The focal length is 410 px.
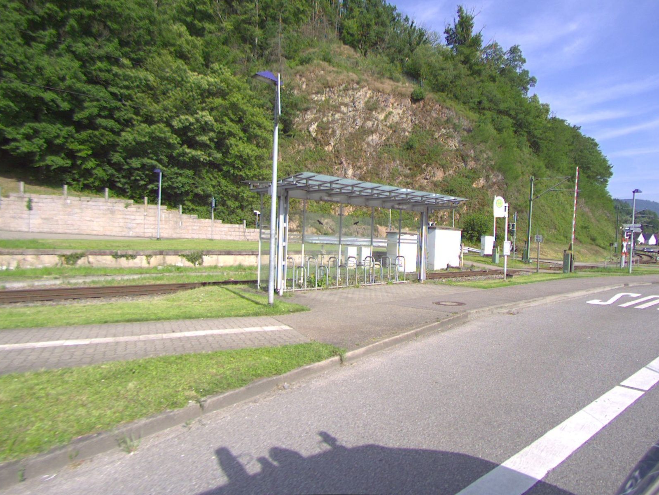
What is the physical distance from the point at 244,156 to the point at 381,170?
72.4 feet

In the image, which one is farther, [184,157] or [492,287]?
[184,157]

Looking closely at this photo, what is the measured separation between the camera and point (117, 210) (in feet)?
119

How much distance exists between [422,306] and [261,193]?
5265 millimetres

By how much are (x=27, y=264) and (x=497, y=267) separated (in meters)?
26.9

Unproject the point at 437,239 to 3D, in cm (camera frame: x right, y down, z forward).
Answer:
(733, -49, 2757)

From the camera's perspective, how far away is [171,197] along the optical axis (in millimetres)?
40206

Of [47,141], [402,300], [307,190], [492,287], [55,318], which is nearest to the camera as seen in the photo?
[55,318]

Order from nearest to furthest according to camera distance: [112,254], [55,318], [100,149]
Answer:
[55,318] < [112,254] < [100,149]

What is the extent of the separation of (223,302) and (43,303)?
5.29 metres

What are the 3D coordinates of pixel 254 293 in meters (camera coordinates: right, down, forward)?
(-1.89, 1.11, 10.42)

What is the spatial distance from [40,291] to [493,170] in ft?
190

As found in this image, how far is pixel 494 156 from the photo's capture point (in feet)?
204

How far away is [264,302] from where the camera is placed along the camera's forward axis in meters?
9.00

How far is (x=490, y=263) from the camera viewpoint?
32762 mm

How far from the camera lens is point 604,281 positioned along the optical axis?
15.8 metres

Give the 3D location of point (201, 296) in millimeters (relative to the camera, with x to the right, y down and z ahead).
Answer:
(-3217, 1194, 10409)

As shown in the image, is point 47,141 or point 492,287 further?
point 47,141

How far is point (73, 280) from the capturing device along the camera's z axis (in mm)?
16074

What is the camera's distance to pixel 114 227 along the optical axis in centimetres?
3608

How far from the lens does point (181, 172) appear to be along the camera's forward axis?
38.7 m

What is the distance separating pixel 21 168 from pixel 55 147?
8058 millimetres

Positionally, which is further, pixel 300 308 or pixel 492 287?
pixel 492 287
